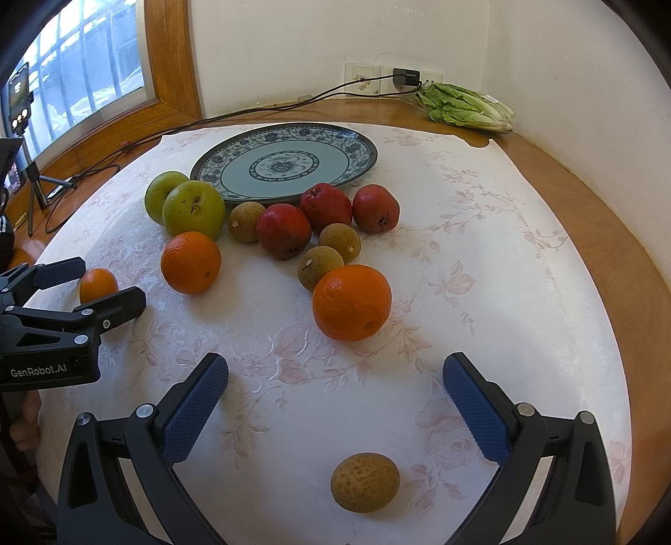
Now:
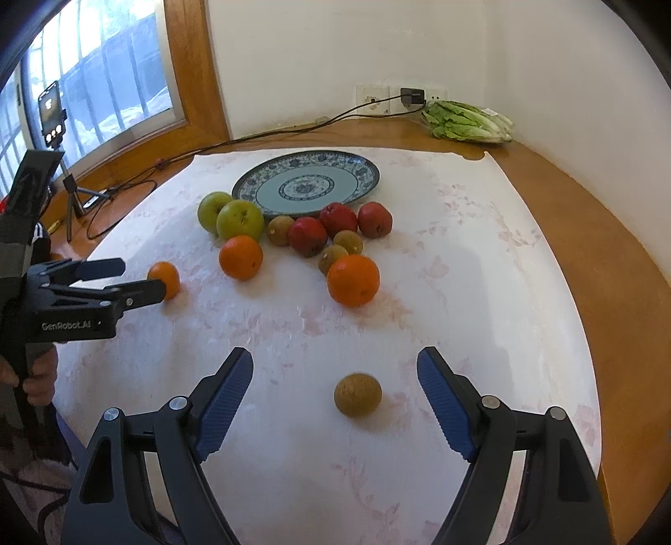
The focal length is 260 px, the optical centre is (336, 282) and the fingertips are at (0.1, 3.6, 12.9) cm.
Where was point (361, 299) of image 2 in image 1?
[365, 332]
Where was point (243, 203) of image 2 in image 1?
[198, 185]
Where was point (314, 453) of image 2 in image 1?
out of view
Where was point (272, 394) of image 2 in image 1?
[240, 471]
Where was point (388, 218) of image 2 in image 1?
[395, 207]
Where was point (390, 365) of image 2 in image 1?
[405, 428]
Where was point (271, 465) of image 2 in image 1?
out of view
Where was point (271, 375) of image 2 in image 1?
[237, 443]
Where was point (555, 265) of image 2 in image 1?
[584, 272]
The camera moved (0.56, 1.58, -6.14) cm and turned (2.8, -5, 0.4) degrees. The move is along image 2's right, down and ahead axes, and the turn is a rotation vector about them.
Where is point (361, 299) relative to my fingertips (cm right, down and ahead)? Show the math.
Match in image 1: (365, 332)
Lens distortion: small
With the camera's turn undone = (365, 332) rotated by (-2.8, 5, -0.4) degrees = (389, 346)
Parallax in y = 346 - 299 = 47 px
Pixels from centre = 346 - 282 = 64 px
Depth = (focal length · move down - pixels from centre · move ahead) / parallax = (260 · 1.58 - 64 · (-6.14)) / 47 = (410.8 - (-392.96)) / 47 = 803.76 / 47 = 17.1 cm
Right of the camera = (x - centre x) · depth / focal length = (361 - 336) · 17.1 / 260 = 1.6 cm
Down from the camera = (y - centre y) · depth / focal length = (299 - 282) · 17.1 / 260 = 1.1 cm
Offset = (right, down, depth) - fingertips = (1.6, 1.1, 17.1) - (0.1, 3.6, 12.9) = (1.5, -2.5, 4.2) cm
Is that point where the fingertips would close? no
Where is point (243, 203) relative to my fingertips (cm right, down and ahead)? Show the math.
Match in image 1: (198, 185)
Lens distortion: too large to triangulate
Depth ≈ 21.2 cm
Right of the camera ≈ -8.2 cm
Down from the camera ≈ -7.0 cm
Offset = (right, down, depth) - fingertips = (-8.2, -7.0, 21.2) - (0.1, 3.6, 12.9) = (-8.3, -10.6, 8.3) cm
Is that point where the fingertips would close? no
